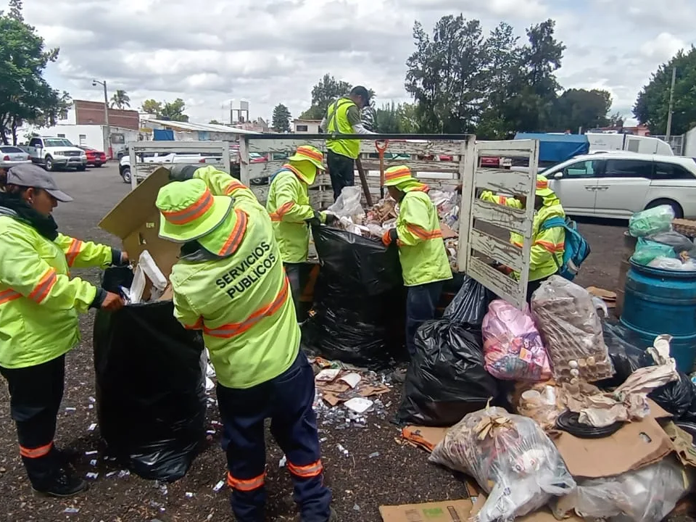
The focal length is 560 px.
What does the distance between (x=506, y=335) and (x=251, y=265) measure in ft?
5.28

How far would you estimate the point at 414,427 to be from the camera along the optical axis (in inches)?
125

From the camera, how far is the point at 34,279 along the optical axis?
90.2 inches

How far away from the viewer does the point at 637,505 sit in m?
2.34

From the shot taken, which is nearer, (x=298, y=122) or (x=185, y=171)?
(x=185, y=171)

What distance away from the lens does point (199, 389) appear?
2.86m

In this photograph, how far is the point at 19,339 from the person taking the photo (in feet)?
7.87

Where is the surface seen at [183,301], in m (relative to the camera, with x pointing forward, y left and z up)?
(2.08, 0.61, -0.15)

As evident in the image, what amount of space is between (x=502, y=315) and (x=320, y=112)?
6120 cm

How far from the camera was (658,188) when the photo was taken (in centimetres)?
1015

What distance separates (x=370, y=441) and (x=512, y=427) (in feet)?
2.93

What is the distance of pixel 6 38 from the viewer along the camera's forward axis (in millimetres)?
25846

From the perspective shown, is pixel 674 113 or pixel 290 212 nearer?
pixel 290 212

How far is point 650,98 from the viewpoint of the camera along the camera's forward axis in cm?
4673

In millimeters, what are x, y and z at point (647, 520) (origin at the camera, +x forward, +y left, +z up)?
(2357, -1242, -1077)

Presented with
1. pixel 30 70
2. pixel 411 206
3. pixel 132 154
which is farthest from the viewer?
pixel 30 70

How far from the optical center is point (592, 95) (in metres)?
49.9

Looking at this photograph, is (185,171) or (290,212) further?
(290,212)

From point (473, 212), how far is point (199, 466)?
7.84 feet

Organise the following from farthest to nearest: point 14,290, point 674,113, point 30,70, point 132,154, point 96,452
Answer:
point 674,113, point 30,70, point 132,154, point 96,452, point 14,290

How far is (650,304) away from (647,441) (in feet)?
5.19

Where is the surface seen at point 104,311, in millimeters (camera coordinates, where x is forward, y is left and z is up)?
(2566, 1109, -230)

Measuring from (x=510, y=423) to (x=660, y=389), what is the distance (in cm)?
101
